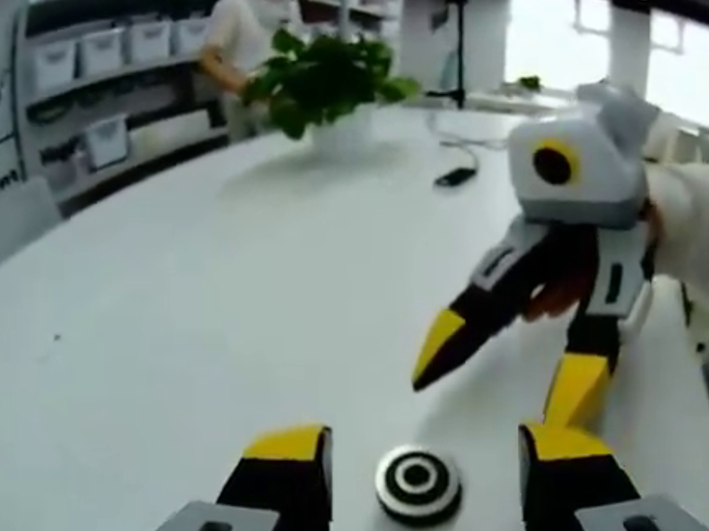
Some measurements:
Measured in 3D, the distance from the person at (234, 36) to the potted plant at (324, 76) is 949 mm.
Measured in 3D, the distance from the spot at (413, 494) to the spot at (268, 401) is 117 mm.
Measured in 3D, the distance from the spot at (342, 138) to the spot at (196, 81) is 2436 mm.
